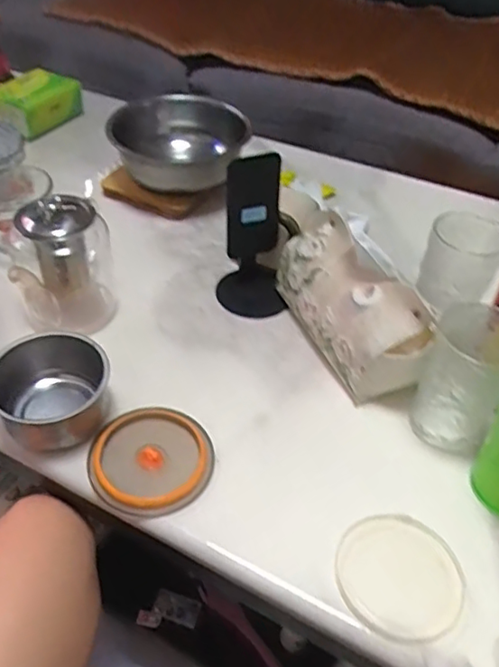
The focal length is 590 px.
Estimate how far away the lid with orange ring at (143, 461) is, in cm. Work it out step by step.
Endpoints: (87, 461), (214, 461)
Physical size ≈ 11.7 cm
Size in the image = 214 - 87 = 127 px
Depth = focal length · physical size / size in the image = 590 · 11.7 / 127 = 54.4 cm
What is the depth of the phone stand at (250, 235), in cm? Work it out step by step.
Endpoints: (247, 156), (252, 318)
Physical size ≈ 18.4 cm
Size in the image = √((252 - 247)² + (318 - 156)²) = 162 px
Depth = focal length · physical size / size in the image = 590 · 18.4 / 162 = 67.0 cm
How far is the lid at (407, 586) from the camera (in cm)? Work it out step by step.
Endpoints: (335, 580), (464, 580)
Physical size ≈ 10.3 cm
Size in the image = 464 - 335 = 129 px
Depth = focal length · physical size / size in the image = 590 · 10.3 / 129 = 47.1 cm
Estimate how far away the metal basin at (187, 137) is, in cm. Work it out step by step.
Endpoints: (105, 133), (251, 133)
Physical size ≈ 20.9 cm
Size in the image = 251 - 105 = 146 px
Depth = focal length · physical size / size in the image = 590 · 20.9 / 146 = 84.5 cm
